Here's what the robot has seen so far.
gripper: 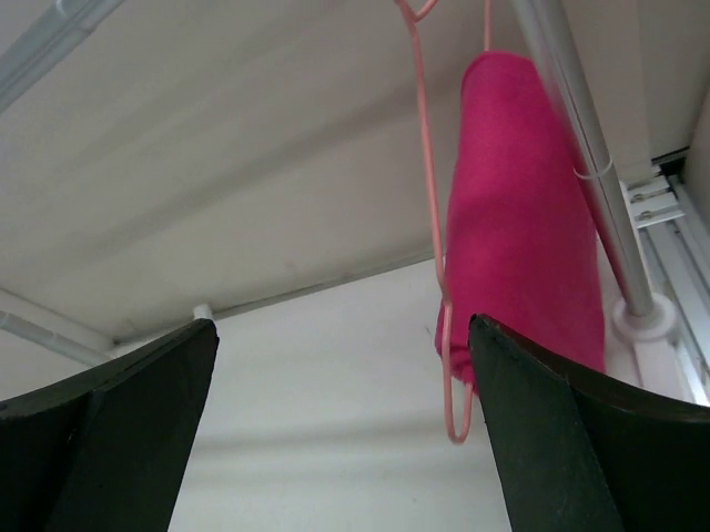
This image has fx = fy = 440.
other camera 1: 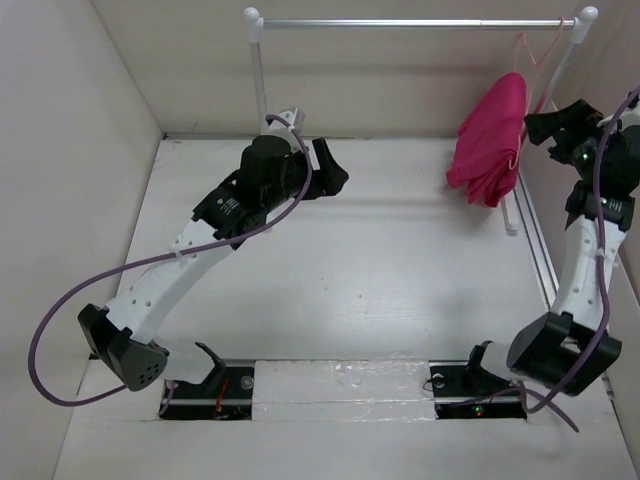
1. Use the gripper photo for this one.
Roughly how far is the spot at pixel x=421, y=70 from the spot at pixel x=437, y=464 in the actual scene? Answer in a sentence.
A string stretched from the spot at pixel x=421, y=70 to the spot at pixel x=437, y=464 would measure 42.5 cm.
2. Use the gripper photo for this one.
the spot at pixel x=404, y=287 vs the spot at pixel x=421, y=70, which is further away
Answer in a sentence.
For the spot at pixel x=404, y=287 versus the spot at pixel x=421, y=70, the deeper object is the spot at pixel x=404, y=287.
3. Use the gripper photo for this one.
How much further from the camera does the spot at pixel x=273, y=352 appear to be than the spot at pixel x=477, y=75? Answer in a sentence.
The distance from the camera to the spot at pixel x=273, y=352 exceeds that to the spot at pixel x=477, y=75 by 38.8 cm.
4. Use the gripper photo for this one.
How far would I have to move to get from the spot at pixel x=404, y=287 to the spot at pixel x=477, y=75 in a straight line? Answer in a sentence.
The real-world distance between the spot at pixel x=404, y=287 and the spot at pixel x=477, y=75 is approximately 36.8 cm.
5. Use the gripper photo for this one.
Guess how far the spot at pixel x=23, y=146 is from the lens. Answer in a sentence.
Looking through the camera, the spot at pixel x=23, y=146 is about 58.9 cm away.
